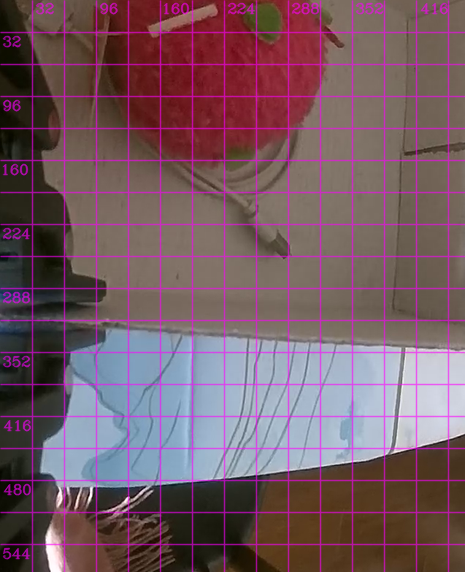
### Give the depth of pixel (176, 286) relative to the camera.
approx. 25.9 cm

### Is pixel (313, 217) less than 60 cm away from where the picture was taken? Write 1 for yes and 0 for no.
1

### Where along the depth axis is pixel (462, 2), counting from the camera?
approx. 27.9 cm

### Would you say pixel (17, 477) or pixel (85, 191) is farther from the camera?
pixel (85, 191)

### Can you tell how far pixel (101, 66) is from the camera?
approx. 22.3 cm

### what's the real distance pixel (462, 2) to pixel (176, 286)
approx. 24.6 cm

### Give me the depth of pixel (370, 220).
approx. 31.0 cm

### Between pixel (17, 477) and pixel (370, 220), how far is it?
approx. 26.5 cm

